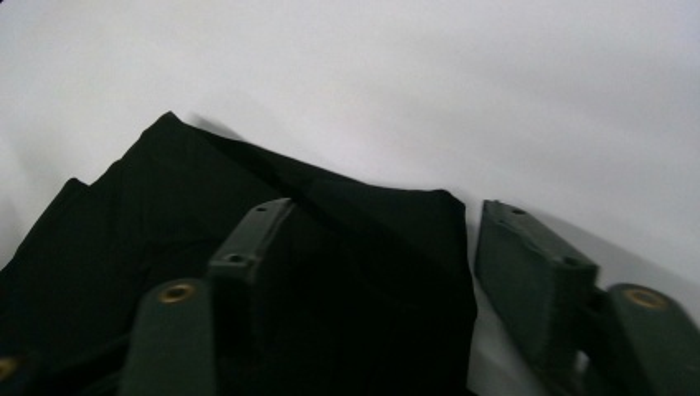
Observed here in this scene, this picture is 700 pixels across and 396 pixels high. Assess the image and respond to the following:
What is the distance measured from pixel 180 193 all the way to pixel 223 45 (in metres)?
0.088

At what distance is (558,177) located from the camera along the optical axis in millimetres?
106

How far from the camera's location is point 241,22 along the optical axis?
201 millimetres

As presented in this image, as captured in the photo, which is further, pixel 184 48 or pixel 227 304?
pixel 184 48

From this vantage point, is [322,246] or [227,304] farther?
[322,246]

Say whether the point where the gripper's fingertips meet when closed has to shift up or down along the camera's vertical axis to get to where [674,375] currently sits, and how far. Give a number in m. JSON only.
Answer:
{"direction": "down", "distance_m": 0.018}

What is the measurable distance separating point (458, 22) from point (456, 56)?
1.7cm

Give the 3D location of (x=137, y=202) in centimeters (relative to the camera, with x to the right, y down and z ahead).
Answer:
(-10.6, 0.2, 17.9)

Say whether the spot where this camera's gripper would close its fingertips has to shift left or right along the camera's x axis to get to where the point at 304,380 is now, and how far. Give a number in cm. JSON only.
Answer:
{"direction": "left", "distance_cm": 2.1}

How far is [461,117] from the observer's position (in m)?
0.125

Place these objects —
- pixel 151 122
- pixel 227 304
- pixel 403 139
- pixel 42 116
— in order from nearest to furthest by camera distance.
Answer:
pixel 227 304, pixel 403 139, pixel 151 122, pixel 42 116

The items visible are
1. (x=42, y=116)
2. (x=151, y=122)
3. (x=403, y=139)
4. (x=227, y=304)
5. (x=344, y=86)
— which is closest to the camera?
(x=227, y=304)

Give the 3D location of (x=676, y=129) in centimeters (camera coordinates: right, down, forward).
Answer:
(9.0, -1.9, 9.8)

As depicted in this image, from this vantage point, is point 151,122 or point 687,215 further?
point 151,122

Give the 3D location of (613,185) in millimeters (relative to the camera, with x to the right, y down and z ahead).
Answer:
(73, -3, 99)

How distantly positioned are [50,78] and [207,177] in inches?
8.53

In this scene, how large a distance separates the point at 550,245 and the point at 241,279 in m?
0.060

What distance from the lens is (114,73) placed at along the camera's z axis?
0.240 meters

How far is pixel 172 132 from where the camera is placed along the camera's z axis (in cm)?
18.1

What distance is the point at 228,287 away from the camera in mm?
69

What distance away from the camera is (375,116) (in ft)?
0.460

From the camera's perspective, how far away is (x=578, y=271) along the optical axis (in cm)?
6.4

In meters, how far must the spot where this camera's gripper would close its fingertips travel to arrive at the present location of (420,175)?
0.022

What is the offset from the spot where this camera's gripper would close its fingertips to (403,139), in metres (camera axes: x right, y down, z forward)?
(0.011, -0.028, 0.019)

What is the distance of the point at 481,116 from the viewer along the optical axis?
123 millimetres

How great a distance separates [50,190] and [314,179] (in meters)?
0.192

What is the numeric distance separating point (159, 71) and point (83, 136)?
0.066 m
